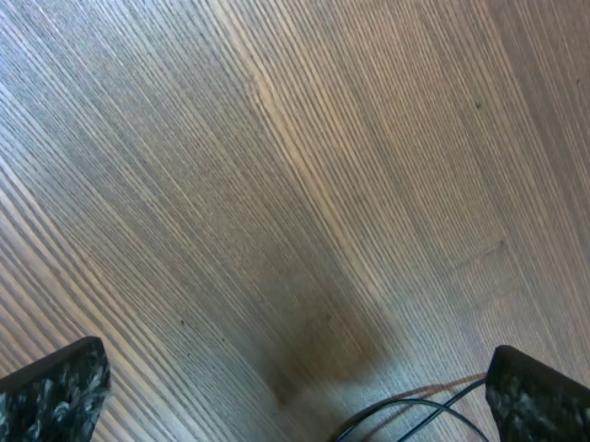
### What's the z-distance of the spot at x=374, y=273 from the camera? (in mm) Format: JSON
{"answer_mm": 250}

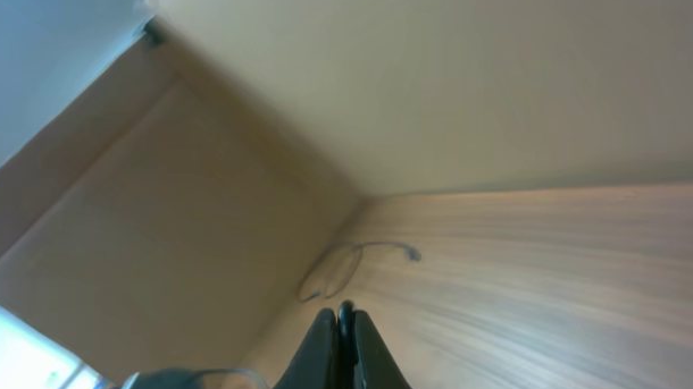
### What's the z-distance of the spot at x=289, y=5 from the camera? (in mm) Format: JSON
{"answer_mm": 590}

